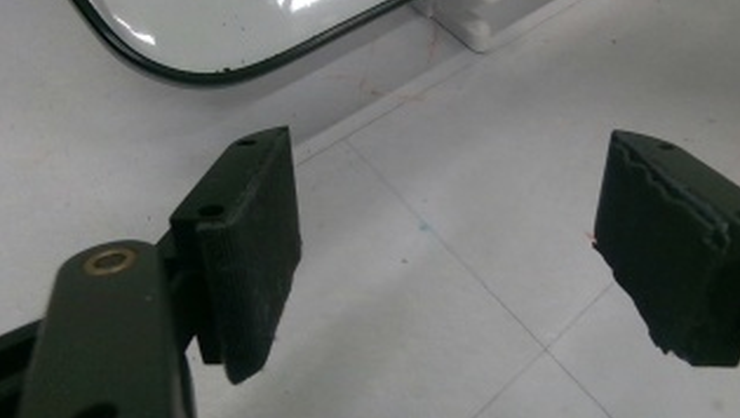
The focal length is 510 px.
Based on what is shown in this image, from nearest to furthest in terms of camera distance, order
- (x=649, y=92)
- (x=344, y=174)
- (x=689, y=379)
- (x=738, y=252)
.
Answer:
1. (x=738, y=252)
2. (x=689, y=379)
3. (x=344, y=174)
4. (x=649, y=92)

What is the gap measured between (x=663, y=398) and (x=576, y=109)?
103 mm

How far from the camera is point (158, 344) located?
64mm

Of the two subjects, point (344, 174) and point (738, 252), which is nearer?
point (738, 252)

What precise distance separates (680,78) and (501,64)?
2.86 inches

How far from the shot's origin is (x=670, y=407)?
0.419ft

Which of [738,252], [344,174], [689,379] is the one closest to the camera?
[738,252]

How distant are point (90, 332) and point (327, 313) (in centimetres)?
8.1

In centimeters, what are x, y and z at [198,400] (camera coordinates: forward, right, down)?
(13.1, -4.2, 4.8)

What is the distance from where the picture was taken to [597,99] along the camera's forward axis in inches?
7.31

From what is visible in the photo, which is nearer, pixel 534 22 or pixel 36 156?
pixel 36 156

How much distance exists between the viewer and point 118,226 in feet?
0.517

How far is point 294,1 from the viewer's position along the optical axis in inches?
5.96

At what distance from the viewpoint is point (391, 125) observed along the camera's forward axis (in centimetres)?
17.8

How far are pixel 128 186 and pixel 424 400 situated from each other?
110mm

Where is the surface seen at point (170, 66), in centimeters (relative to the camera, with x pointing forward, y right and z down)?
(14.0, -5.2, -3.7)

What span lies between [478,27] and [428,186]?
0.231ft

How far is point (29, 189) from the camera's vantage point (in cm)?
16.5

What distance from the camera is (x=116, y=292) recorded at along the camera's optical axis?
73 millimetres

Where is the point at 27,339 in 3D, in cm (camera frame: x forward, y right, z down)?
(7.2, -4.6, 1.8)

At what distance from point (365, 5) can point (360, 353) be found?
10.5 cm

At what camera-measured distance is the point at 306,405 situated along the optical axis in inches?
5.11

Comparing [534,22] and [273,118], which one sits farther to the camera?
[534,22]
